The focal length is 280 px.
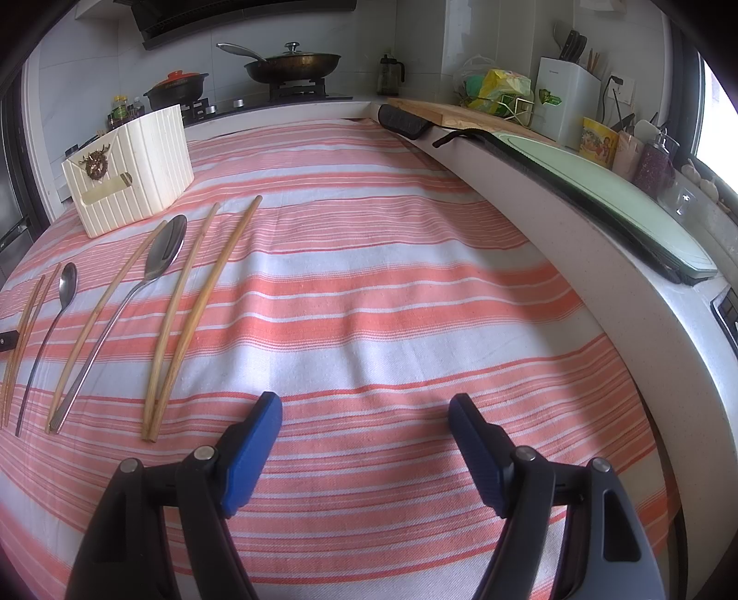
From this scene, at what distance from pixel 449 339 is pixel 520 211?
147 mm

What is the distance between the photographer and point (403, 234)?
21.2 cm

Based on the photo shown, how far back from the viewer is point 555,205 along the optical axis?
0.159 meters

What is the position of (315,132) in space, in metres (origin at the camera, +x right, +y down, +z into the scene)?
(-0.100, -0.385, 0.489)

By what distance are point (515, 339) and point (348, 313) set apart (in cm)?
9.7

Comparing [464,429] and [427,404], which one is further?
[427,404]

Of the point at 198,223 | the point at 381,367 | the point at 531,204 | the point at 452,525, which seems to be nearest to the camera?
the point at 452,525

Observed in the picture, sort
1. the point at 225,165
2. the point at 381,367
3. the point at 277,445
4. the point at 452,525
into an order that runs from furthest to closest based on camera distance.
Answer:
the point at 225,165 > the point at 381,367 > the point at 277,445 > the point at 452,525

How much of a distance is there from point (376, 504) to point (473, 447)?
43mm

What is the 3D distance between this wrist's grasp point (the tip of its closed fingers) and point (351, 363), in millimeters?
18

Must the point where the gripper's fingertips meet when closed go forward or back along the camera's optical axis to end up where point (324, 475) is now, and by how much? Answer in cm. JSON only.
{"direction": "back", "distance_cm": 3.0}

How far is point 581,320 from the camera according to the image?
15.0 centimetres

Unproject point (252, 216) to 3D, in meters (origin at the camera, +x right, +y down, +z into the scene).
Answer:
(-0.102, -0.094, 0.234)

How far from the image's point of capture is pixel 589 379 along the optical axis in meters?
0.127

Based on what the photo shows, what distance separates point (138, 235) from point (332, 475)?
305 millimetres

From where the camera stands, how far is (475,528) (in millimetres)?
81

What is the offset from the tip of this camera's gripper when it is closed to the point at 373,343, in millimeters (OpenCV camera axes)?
(4, -24, 14)

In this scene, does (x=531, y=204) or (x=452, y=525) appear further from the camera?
(x=531, y=204)

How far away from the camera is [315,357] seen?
13.7 centimetres

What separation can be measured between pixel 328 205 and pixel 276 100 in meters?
0.726

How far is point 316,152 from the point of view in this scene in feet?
1.205

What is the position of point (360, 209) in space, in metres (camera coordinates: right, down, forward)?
(-0.004, -0.096, 0.238)

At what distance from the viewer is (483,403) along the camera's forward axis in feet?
0.393

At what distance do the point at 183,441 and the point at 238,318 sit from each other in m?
0.075

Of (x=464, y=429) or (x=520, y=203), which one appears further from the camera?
(x=520, y=203)

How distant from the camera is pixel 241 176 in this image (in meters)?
0.302

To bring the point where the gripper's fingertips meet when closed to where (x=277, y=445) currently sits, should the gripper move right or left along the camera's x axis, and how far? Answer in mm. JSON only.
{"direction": "left", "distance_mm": 37}
